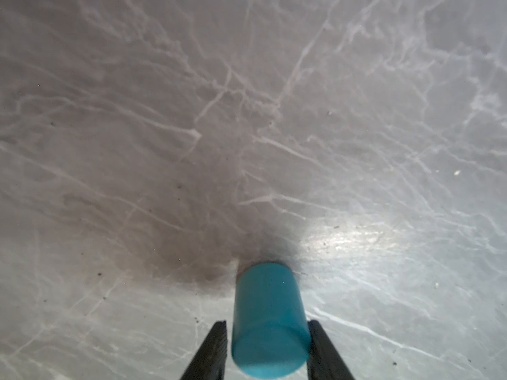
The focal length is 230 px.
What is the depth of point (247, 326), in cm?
7.8
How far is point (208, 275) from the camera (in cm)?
10.4
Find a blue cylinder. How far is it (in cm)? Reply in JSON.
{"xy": [271, 339], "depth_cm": 7.8}
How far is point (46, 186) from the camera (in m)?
0.087
